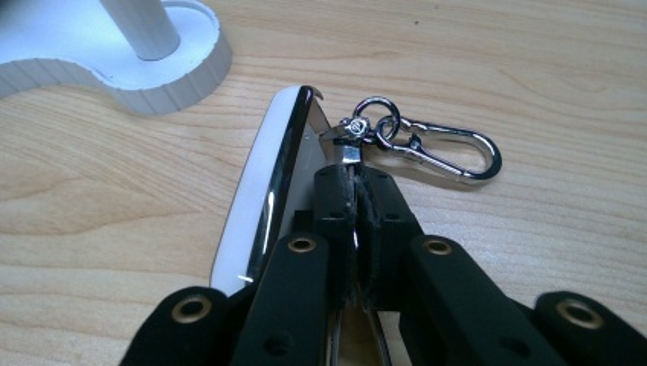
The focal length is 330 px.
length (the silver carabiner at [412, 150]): 47 mm.
